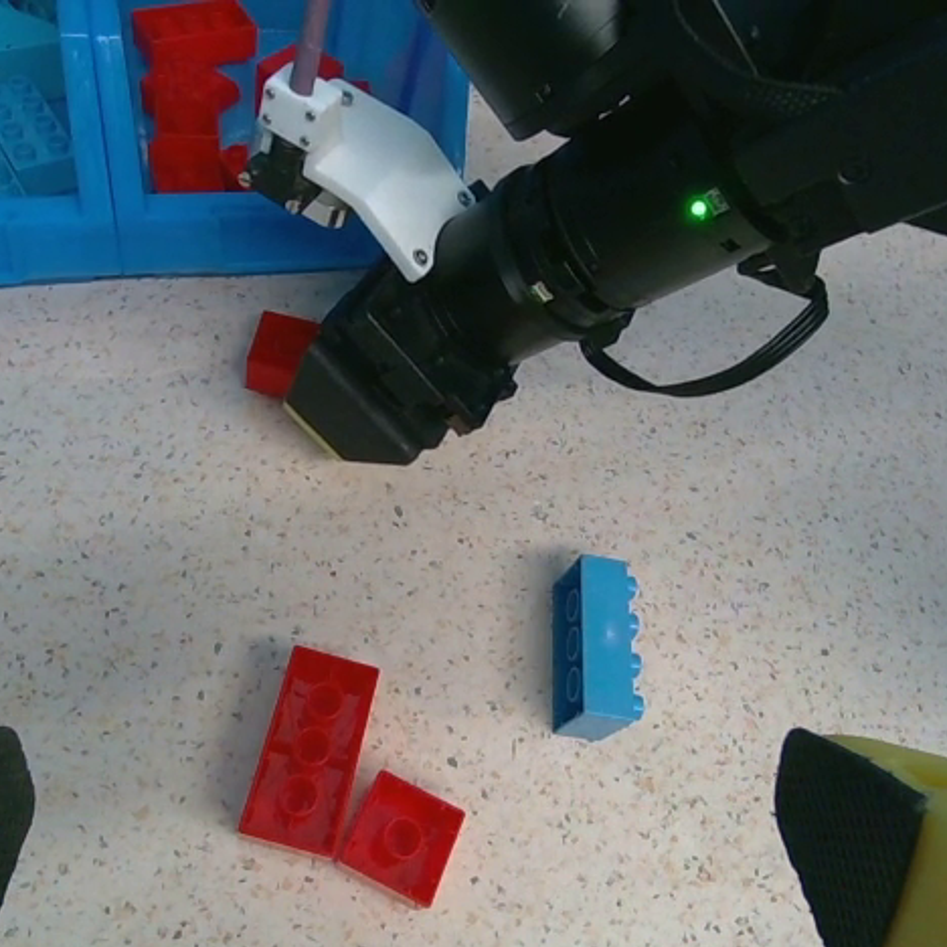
The bin seen at (112, 142): which way does the blue brick seen at (595, 644) have to move to get there, right or left?
Left.
To get to the bin seen at (112, 142), what vertical direction in the photo does the blue brick seen at (595, 644) need to move in?
Up.
